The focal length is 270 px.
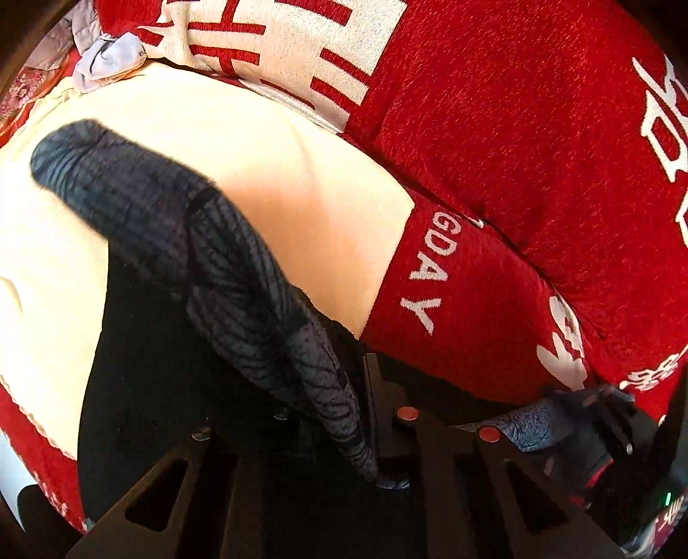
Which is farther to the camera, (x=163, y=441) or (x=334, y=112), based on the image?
(x=334, y=112)

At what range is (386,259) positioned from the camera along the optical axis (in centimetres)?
20.7

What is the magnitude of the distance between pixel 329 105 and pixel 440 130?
0.113 m

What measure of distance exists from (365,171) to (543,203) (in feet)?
0.565

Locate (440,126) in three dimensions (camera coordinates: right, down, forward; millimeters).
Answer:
(86, -150, 194)

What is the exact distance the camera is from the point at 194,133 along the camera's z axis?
0.170 meters

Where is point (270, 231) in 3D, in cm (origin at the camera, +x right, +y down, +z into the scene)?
(-5.1, -4.1, 17.3)

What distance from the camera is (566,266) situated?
22.1 centimetres

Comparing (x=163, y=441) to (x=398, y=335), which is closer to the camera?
(x=163, y=441)

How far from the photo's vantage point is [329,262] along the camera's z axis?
184mm

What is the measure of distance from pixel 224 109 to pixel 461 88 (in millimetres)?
214

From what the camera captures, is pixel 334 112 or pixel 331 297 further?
pixel 334 112

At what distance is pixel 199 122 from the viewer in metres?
0.175

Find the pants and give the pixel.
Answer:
[241,275]

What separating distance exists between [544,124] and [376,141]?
162mm

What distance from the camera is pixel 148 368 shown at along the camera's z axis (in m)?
0.110

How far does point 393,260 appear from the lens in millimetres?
215

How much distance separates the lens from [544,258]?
9.31 inches
